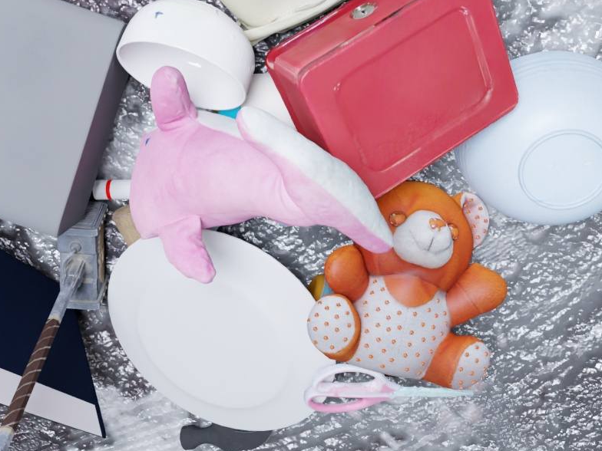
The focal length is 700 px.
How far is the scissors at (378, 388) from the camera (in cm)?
66.2
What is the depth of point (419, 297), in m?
0.558
